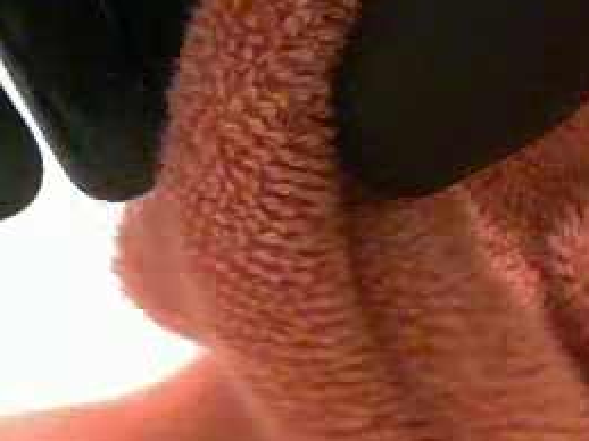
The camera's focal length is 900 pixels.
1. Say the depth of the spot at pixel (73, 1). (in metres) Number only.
0.123
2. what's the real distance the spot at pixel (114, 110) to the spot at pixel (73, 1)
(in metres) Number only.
0.016
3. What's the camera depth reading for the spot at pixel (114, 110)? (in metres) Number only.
0.124
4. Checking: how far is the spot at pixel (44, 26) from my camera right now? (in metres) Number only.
0.121
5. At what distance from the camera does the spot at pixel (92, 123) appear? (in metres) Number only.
0.123
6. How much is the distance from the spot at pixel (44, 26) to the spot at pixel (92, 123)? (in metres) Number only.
0.015
